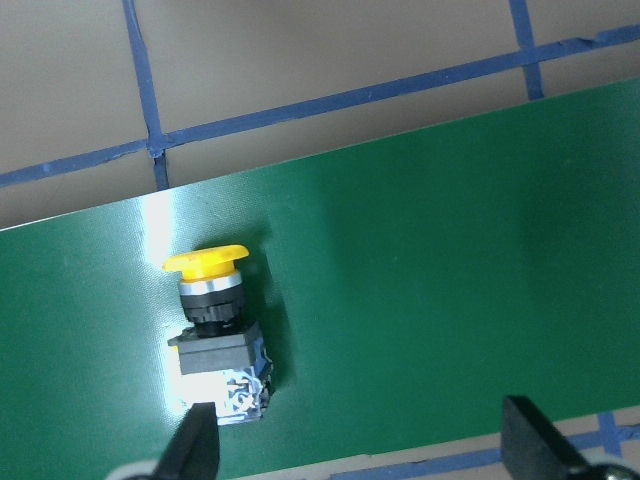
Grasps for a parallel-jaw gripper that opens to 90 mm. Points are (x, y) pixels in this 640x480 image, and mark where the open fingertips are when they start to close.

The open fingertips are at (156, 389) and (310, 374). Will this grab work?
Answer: Yes

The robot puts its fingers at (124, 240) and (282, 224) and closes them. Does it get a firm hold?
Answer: No

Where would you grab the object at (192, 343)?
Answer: [[152, 345], [281, 320]]

